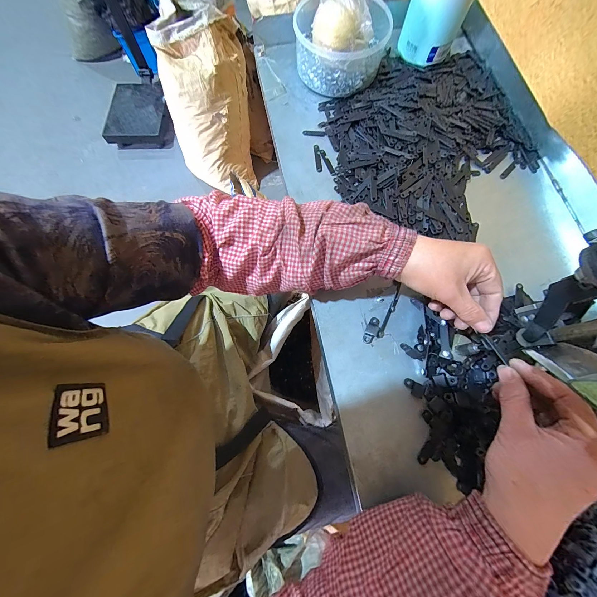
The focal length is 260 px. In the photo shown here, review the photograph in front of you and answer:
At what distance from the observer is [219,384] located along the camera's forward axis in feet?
1.462

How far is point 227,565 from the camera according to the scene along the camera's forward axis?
14.81 inches

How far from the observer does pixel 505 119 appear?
0.408m

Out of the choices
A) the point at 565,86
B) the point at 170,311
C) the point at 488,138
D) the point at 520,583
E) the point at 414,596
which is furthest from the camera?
the point at 565,86

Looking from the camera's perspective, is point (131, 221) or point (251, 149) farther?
point (251, 149)

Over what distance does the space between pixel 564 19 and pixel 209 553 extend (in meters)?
1.849

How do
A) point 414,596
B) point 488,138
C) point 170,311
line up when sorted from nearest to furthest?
point 414,596, point 488,138, point 170,311

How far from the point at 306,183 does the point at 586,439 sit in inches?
15.32

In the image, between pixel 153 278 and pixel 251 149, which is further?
pixel 251 149

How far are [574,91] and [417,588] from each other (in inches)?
60.32

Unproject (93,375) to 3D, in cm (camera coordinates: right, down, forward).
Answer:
(-15.7, 5.9, 19.7)

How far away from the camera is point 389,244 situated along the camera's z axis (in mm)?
250

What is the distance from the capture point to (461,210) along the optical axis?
1.204 ft

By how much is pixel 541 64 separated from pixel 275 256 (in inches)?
60.33

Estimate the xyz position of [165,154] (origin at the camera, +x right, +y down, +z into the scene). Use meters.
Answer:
(-0.745, -0.803, 1.434)

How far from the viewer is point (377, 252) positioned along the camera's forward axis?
9.91 inches

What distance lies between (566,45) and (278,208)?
57.22 inches

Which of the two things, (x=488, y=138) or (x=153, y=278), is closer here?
(x=153, y=278)

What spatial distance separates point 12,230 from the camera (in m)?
0.160

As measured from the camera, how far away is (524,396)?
8.58 inches

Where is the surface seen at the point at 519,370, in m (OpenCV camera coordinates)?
(0.198, 0.065, 0.230)

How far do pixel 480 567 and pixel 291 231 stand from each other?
0.301 m

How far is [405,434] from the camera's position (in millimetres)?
288
